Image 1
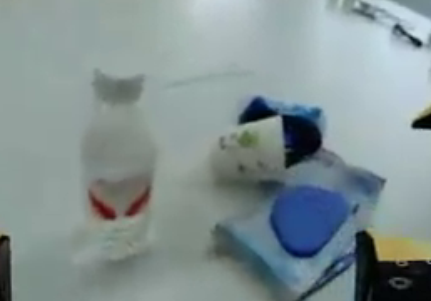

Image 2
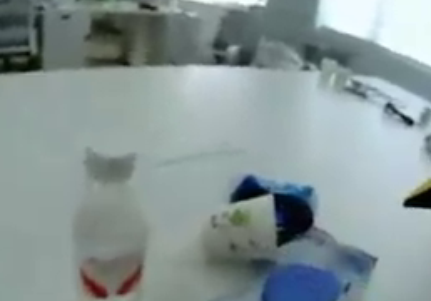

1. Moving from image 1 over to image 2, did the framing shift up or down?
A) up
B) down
A
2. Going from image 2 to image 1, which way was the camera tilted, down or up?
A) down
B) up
A
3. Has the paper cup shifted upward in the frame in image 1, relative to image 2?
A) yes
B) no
A
